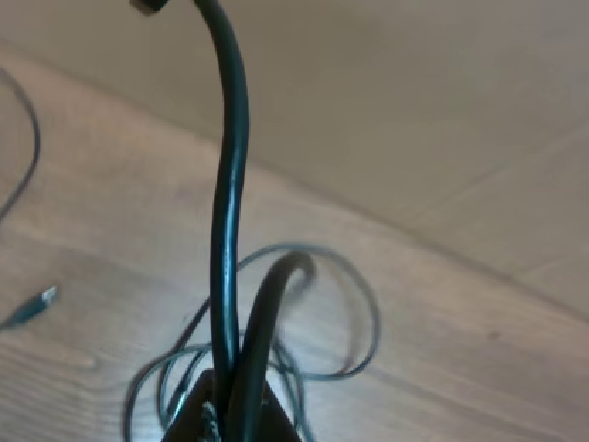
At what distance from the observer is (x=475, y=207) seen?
19.30 inches

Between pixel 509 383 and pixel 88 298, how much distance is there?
467mm

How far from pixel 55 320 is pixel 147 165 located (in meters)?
0.182

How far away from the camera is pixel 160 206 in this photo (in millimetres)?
464

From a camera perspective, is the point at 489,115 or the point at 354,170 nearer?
the point at 489,115

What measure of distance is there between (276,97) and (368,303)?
24.3 cm

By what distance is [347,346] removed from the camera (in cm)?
48.6

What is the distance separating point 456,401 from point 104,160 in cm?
45.3

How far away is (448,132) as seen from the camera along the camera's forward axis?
0.412 meters

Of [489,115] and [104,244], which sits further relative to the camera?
[104,244]

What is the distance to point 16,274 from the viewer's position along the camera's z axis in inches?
15.31

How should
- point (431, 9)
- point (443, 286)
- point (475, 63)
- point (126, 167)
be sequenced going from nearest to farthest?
point (431, 9) → point (475, 63) → point (126, 167) → point (443, 286)

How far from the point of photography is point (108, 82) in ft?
1.558

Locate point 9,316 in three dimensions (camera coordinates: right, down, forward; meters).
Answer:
(-0.251, 0.084, 0.375)

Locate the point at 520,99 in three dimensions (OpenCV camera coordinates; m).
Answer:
(0.167, -0.090, 0.365)

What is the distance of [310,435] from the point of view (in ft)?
1.438

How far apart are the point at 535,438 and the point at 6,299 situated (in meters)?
0.568

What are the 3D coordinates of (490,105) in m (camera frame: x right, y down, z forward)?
(0.150, -0.089, 0.377)

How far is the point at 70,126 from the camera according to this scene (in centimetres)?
45.9

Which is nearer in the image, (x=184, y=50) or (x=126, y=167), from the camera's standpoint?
(x=184, y=50)

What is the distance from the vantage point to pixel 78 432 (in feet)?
1.194

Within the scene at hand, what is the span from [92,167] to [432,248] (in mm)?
398

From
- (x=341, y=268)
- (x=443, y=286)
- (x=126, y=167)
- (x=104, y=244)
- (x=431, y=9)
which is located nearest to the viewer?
(x=431, y=9)
